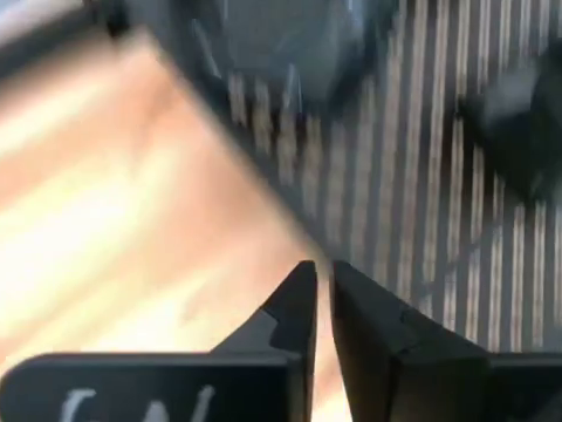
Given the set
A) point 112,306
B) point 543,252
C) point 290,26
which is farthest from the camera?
point 112,306

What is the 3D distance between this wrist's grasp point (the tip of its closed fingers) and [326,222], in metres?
0.051

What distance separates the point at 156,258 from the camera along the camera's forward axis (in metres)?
0.272

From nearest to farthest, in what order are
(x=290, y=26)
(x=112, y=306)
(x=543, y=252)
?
(x=290, y=26) < (x=543, y=252) < (x=112, y=306)

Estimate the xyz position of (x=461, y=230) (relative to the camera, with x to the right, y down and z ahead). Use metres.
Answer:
(0.081, 0.009, 0.168)

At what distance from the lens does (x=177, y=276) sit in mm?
273

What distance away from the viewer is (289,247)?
0.952ft

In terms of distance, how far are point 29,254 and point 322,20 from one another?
0.239m

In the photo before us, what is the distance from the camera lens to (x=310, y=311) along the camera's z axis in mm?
75

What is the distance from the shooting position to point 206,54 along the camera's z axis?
152mm

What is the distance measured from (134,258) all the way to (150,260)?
11mm

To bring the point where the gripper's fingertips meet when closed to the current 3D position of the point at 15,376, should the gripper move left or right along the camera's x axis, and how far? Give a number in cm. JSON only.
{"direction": "left", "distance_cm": 3.7}

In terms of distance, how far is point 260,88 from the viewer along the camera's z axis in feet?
0.505

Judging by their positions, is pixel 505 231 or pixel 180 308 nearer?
pixel 505 231

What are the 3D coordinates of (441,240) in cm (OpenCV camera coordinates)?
(7.1, 1.3, 16.6)

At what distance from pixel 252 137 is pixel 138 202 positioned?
15.1 centimetres

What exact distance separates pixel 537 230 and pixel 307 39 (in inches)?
5.43

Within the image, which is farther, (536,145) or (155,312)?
(155,312)

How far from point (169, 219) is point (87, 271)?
65mm

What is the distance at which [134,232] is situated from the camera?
0.890 ft

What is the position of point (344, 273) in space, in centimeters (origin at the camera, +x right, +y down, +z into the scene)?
(1.6, 1.5, 9.3)

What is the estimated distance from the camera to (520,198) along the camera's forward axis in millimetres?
175

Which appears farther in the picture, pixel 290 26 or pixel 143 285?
pixel 143 285

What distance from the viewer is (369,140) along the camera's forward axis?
0.541ft

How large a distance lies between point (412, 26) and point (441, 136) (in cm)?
5.4

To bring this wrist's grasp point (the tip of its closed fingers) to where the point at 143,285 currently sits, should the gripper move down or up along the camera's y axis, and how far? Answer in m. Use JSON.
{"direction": "down", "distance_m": 0.032}

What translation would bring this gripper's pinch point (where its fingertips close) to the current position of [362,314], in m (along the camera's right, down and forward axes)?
(0.003, 0.000, -0.038)
